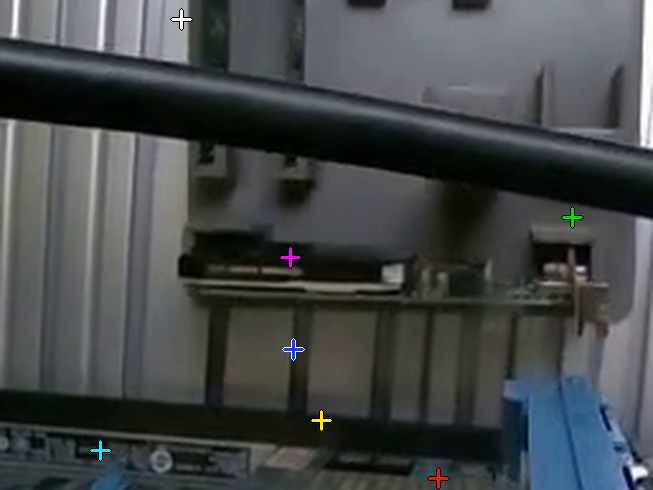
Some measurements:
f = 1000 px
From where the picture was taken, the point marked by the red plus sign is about 0.414 metres away.
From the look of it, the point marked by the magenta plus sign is 0.400 metres from the camera.
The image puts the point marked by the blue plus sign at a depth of 0.474 metres.
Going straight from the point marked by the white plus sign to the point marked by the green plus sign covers 0.200 metres.
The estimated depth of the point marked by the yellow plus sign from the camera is 0.462 metres.
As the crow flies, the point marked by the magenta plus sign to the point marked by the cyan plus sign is 0.142 metres.
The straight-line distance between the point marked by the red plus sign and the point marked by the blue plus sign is 0.099 metres.
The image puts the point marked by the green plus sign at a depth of 0.448 metres.
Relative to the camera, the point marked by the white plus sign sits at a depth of 0.484 metres.
